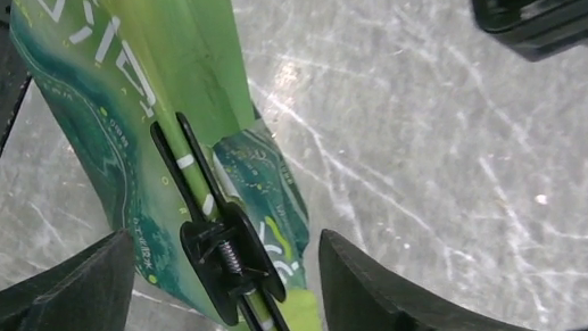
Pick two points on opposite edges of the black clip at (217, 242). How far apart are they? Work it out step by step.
True size ≈ 2.3 cm
Endpoints: (188, 258), (251, 224)
Size in the image = √((251 − 188)² + (258 − 224)²) = 72 px
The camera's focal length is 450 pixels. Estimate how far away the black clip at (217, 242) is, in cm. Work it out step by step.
Distance = focal length × true size ÷ size in the image = 450 × 2.3 ÷ 72 = 14.4 cm
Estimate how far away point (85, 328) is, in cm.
10.6
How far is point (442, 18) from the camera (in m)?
0.386
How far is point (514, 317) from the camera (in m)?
0.381
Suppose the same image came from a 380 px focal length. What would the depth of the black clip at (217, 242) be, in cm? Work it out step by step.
Distance = focal length × true size ÷ size in the image = 380 × 2.3 ÷ 72 = 12.1 cm
